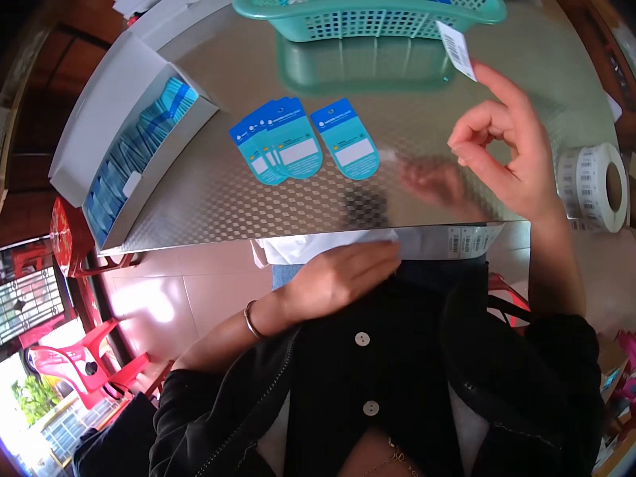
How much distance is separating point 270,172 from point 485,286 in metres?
0.40

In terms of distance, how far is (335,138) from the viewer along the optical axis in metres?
0.26

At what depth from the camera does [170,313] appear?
40.00 inches

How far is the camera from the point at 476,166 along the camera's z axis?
13.8 centimetres

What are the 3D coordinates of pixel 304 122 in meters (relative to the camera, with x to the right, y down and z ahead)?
(-0.016, -0.130, 0.252)

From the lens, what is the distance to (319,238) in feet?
1.19

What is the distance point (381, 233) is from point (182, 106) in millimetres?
320

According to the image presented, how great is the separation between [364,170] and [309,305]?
15.9 centimetres

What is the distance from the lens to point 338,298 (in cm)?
24.3

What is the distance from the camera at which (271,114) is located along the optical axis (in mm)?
251

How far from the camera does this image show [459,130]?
14.4cm

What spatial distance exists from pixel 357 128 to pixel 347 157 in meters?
0.04

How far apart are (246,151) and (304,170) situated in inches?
2.90

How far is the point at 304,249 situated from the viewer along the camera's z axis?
14.80 inches

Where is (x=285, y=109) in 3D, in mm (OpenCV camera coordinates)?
(-37, -147, 249)

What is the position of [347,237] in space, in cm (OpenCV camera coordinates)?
(4.0, -0.2, 33.5)

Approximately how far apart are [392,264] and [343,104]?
18.9 centimetres

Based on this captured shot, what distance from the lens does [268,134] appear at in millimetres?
256
